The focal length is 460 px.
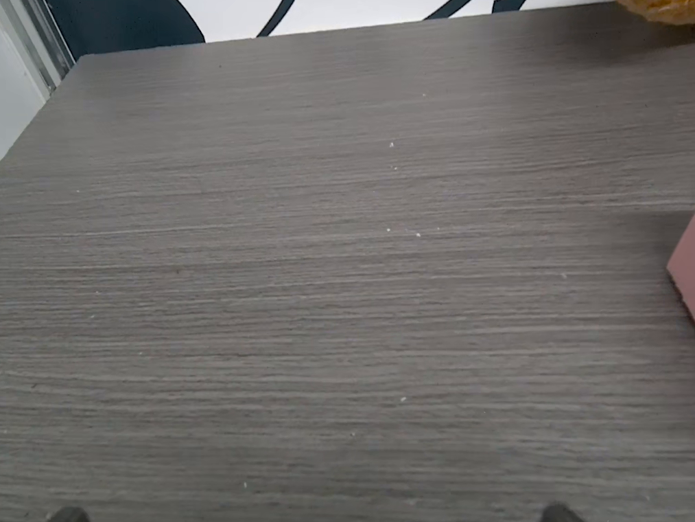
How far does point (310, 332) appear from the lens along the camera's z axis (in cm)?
20.2

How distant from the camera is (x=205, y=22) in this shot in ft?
1.413

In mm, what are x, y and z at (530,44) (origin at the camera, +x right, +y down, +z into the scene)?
(130, -145, 348)

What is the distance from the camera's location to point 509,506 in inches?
6.01

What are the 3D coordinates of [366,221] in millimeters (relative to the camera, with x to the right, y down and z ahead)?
(9, -19, 244)

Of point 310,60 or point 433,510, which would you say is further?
point 310,60

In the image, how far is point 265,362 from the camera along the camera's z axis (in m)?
0.193

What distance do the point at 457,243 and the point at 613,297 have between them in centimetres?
6.7

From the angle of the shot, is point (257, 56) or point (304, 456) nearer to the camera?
point (304, 456)

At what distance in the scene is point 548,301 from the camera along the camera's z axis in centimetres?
20.3

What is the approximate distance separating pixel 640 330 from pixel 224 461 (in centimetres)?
16.8

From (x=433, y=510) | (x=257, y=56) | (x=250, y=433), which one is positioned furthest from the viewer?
(x=257, y=56)

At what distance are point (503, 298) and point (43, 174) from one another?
0.979 ft

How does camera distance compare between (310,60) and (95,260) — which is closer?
(95,260)

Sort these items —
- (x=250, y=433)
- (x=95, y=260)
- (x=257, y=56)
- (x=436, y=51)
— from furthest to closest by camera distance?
(x=257, y=56)
(x=436, y=51)
(x=95, y=260)
(x=250, y=433)

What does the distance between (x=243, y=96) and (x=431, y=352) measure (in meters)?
0.239

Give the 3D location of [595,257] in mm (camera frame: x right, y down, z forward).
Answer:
(110, -1, 217)

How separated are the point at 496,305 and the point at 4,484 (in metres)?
0.210

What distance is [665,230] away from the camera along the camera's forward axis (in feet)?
0.736

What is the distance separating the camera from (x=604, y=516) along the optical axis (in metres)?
0.150

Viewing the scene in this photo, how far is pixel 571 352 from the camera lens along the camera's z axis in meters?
0.187

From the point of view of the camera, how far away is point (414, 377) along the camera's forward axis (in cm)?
18.4

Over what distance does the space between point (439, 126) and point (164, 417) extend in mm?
219
